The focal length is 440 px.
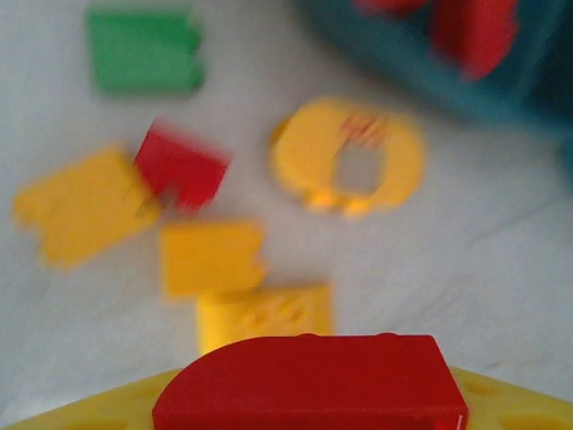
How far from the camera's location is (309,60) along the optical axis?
0.204m

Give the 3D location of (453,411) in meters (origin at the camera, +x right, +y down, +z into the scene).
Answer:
(0.025, 0.029, 0.063)

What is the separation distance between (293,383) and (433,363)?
0.024 metres

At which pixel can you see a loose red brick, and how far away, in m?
(180, 167), 0.165 m

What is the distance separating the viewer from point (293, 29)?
0.661ft

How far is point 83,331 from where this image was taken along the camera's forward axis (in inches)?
7.50

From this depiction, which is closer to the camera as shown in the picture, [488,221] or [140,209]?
[140,209]

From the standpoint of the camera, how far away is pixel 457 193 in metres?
0.227

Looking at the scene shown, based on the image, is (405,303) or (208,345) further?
(405,303)

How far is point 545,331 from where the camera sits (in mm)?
246

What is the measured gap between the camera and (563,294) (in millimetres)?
247

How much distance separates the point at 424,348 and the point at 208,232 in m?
0.122

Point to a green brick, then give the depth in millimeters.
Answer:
[144,52], 174 millimeters

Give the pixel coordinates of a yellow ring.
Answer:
(347, 155)

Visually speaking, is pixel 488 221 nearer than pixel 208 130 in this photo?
No

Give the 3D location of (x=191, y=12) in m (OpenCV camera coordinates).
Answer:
(-0.040, -0.086, 0.191)

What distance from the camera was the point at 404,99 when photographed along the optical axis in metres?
0.216

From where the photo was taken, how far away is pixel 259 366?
76 millimetres

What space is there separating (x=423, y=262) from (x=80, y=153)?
0.168m

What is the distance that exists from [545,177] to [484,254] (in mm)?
57
